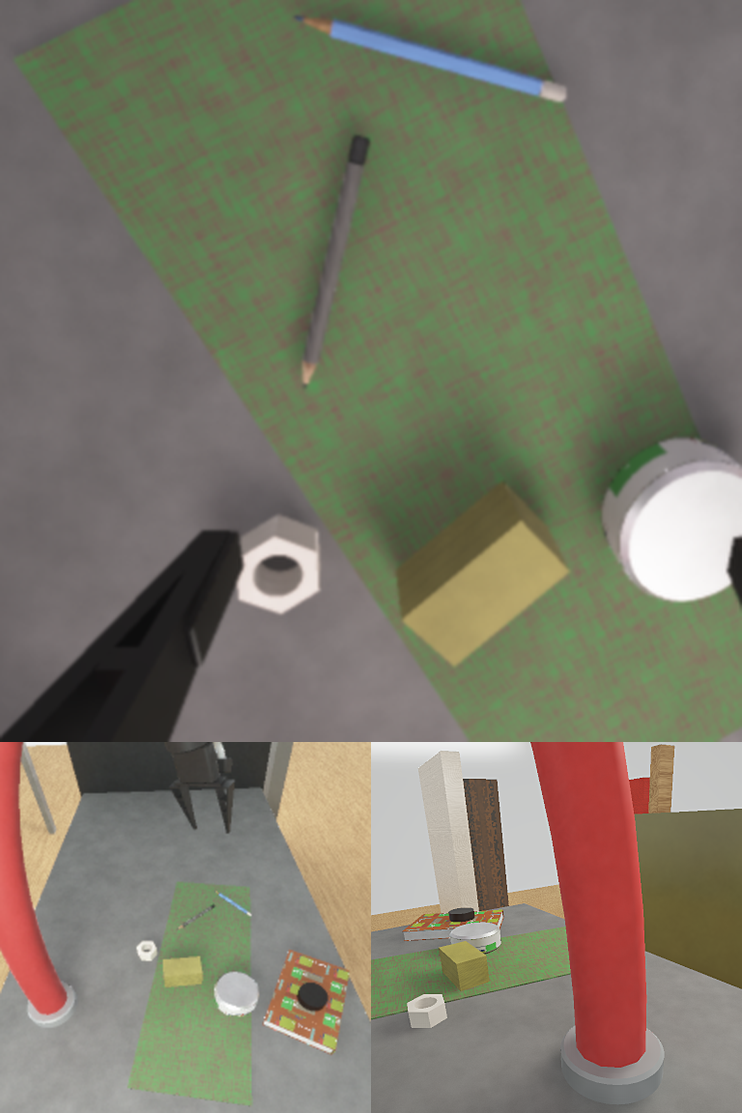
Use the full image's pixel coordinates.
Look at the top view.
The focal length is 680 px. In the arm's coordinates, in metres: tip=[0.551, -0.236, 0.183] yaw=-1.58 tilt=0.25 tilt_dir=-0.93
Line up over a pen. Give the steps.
Pen: pixel (334, 253)
Going straight down, the gripper lands at: (382, 244)
Offset right in the picture ~ -0.023 m
Offset up in the picture ~ -0.002 m
Picture right, in the arm's axes = (cos(yaw), sin(yaw)) = (cos(-1.58), sin(-1.58)) = (-0.009, -1.000)
Picture up, in the arm's axes = (-sin(yaw), cos(yaw)) = (1.000, -0.009)
Move = offset right * picture right + offset up * picture up = -0.023 * (-0.009, -1.000) + (-0.002) * (1.000, -0.009) = (-0.002, 0.023) m
Goal = tip + move = (0.551, -0.236) + (-0.002, 0.023) = (0.549, -0.213) m
Length of the move = sqrt((-0.002)**2 + 0.023**2) = 0.023 m
Lined up to begin with (within 0.02 m)? 0.023 >= 0.02, so no
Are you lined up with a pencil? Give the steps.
Pencil: pixel (436, 57)
Going straight down, the gripper lands at: (382, 244)
Offset right in the picture ~ 0.026 m
Offset up in the picture ~ 0.083 m
Picture right, in the arm's axes = (cos(yaw), sin(yaw)) = (cos(-1.58), sin(-1.58)) = (-0.009, -1.000)
Picture up, in the arm's axes = (-sin(yaw), cos(yaw)) = (1.000, -0.009)
Move = offset right * picture right + offset up * picture up = 0.026 * (-0.009, -1.000) + 0.083 * (1.000, -0.009) = (0.083, -0.027) m
Goal = tip + move = (0.551, -0.236) + (0.083, -0.027) = (0.634, -0.263) m
Length of the move = sqrt(0.083**2 + (-0.027)**2) = 0.087 m
Lined up (within 0.02 m)? 0.087 >= 0.02, so no
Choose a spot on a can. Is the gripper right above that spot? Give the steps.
Can: pixel (679, 517)
Going straight down, the gripper lands at: (382, 244)
Offset right in the picture ~ 0.145 m
Offset up in the picture ~ -0.143 m
Picture right, in the arm's axes = (cos(yaw), sin(yaw)) = (cos(-1.58), sin(-1.58)) = (-0.009, -1.000)
Picture up, in the arm's axes = (-sin(yaw), cos(yaw)) = (1.000, -0.009)
Move = offset right * picture right + offset up * picture up = 0.145 * (-0.009, -1.000) + (-0.143) * (1.000, -0.009) = (-0.144, -0.144) m
Goal = tip + move = (0.551, -0.236) + (-0.144, -0.144) = (0.407, -0.380) m
Length of the move = sqrt((-0.144)**2 + (-0.144)**2) = 0.204 m
Lined up (within 0.02 m)? 0.204 >= 0.02, so no
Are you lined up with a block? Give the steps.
Block: pixel (479, 573)
Going straight down, the gripper lands at: (382, 244)
Offset right in the picture ~ 0.038 m
Offset up in the picture ~ -0.159 m
Picture right, in the arm's axes = (cos(yaw), sin(yaw)) = (cos(-1.58), sin(-1.58)) = (-0.009, -1.000)
Picture up, in the arm's axes = (-sin(yaw), cos(yaw)) = (1.000, -0.009)
Move = offset right * picture right + offset up * picture up = 0.038 * (-0.009, -1.000) + (-0.159) * (1.000, -0.009) = (-0.159, -0.037) m
Goal = tip + move = (0.551, -0.236) + (-0.159, -0.037) = (0.392, -0.273) m
Length of the move = sqrt((-0.159)**2 + (-0.037)**2) = 0.163 m
Lined up (within 0.02 m)? 0.163 >= 0.02, so no
